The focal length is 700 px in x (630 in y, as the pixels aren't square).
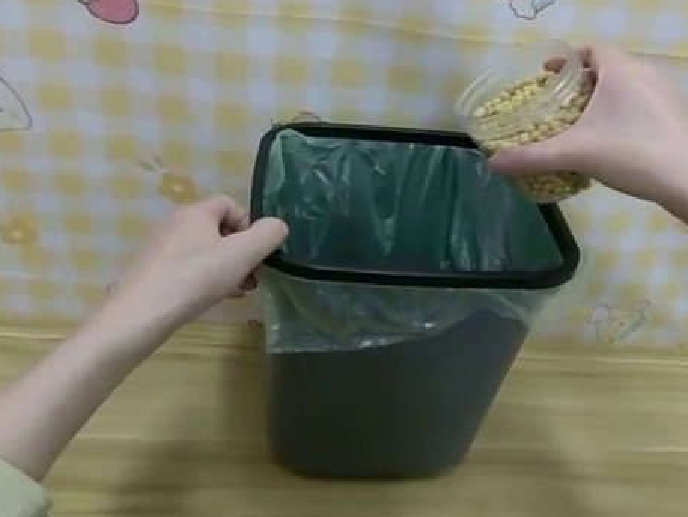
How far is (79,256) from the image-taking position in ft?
2.269

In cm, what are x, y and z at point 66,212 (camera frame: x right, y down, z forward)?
(-25.3, -4.6, 65.9)

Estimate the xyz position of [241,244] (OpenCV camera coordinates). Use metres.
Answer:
(-0.058, -0.009, 0.407)

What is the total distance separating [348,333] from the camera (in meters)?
0.441

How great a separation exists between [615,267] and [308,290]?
410 mm

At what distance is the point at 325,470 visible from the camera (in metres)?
0.590

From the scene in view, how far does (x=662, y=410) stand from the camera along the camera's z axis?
68.4cm

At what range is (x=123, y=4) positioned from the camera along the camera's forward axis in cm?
53.0

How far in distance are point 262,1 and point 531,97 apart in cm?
22.1

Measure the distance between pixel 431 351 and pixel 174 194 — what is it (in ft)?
0.953

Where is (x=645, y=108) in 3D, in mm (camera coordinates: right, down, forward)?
(162, -89, 368)

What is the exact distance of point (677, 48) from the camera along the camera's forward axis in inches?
22.15

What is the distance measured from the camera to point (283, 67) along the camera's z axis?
566 millimetres

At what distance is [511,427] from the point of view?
0.653 m

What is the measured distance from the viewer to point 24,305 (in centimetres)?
72.9
